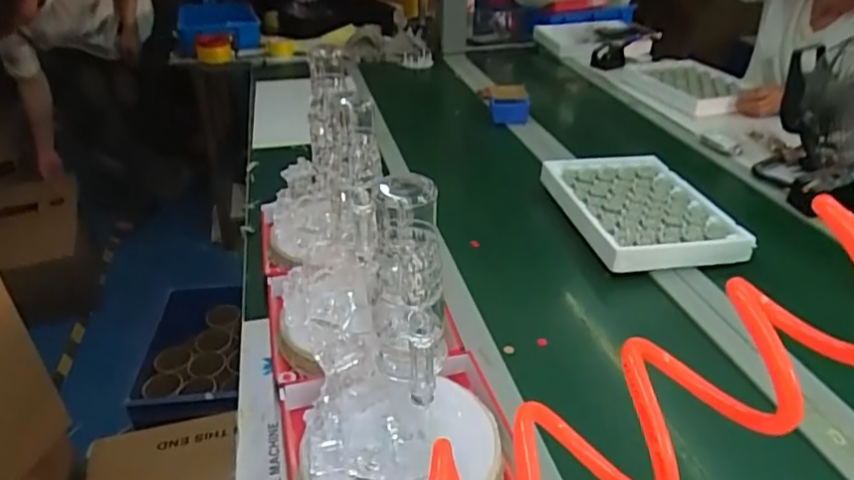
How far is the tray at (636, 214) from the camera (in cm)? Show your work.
Edges: (542, 164), (756, 246)
Real size ≈ 42.0 cm
Size in the image = √((756 - 542)² + (246 - 164)²) = 229 px
Focal length ≈ 600 px
Distance from the camera = focal length × real size / size in the image = 600 × 42.0 / 229 = 110.0 cm
